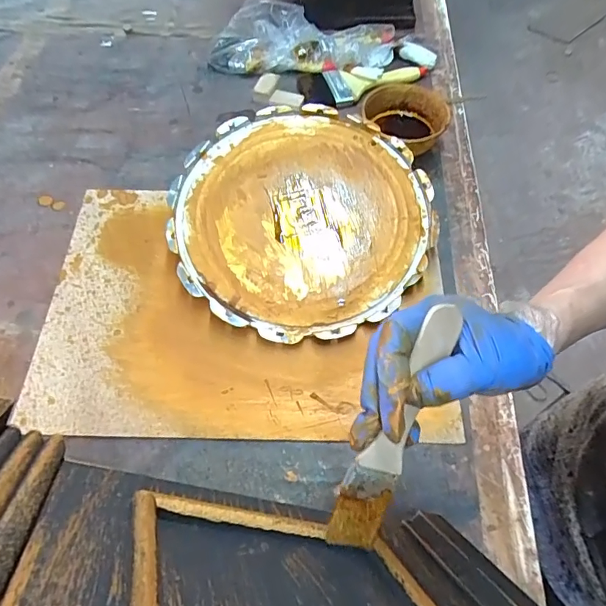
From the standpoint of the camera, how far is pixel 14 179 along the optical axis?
0.617 metres

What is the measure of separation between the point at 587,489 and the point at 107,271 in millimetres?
610

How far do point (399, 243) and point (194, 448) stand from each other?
311 mm

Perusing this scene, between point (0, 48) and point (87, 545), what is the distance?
34.16 inches

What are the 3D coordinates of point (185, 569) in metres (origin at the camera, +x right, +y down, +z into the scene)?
(-0.049, 0.112, 0.196)

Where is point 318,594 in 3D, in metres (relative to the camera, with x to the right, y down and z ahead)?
(0.007, 0.132, 0.210)

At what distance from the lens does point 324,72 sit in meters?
0.684

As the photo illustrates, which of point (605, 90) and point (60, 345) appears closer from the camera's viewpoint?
point (60, 345)

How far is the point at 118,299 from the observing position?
527mm

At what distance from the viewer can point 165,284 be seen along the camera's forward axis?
1.769 ft

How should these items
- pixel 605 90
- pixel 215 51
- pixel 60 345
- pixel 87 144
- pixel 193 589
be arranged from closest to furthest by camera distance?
pixel 193 589 → pixel 60 345 → pixel 87 144 → pixel 215 51 → pixel 605 90

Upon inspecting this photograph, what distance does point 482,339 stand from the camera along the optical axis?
0.802 ft

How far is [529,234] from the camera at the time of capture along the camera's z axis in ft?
4.562

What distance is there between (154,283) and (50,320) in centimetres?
11.8

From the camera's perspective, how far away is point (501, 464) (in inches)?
17.19

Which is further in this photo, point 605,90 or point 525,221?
point 605,90

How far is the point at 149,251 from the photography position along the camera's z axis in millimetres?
557

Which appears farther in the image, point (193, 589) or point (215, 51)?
point (215, 51)

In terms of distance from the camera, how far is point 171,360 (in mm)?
491

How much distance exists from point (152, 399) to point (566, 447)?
514mm

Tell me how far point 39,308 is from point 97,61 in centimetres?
45.8

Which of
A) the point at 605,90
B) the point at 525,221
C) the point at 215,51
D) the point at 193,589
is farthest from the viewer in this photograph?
the point at 605,90

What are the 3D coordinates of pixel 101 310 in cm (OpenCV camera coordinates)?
(-22.8, 0.8, 52.2)
